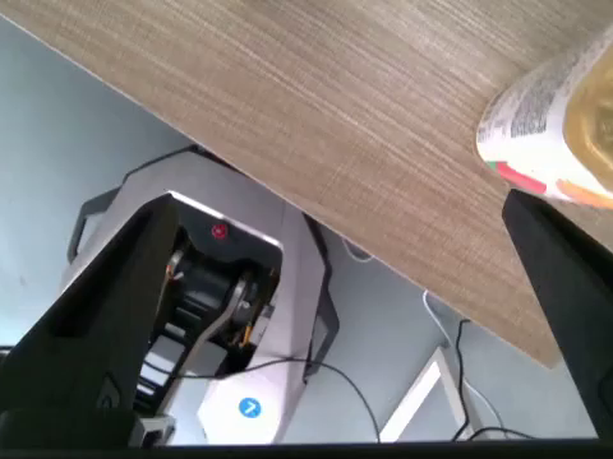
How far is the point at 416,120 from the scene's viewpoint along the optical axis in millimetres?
251

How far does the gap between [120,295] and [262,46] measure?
0.692ft

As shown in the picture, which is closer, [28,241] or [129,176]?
[129,176]

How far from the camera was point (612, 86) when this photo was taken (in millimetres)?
119

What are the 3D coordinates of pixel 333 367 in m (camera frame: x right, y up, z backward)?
(0.075, -0.380, -1.141)

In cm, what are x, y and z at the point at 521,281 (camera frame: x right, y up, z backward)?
(13.7, -3.3, -26.4)

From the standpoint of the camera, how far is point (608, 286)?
0.277ft

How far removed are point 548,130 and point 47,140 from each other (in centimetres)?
121.5

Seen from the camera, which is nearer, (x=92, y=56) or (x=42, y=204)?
(x=92, y=56)

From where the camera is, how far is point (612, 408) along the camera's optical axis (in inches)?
3.10

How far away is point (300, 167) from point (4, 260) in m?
1.223

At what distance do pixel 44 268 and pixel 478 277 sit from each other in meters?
1.216

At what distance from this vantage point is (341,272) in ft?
3.557

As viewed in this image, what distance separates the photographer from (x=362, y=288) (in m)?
1.087

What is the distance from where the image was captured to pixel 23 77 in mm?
1044

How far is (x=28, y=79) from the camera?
104.5cm

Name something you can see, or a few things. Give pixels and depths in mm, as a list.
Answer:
- bottle (594, 115): 122 mm

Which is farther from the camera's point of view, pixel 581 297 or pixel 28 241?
pixel 28 241
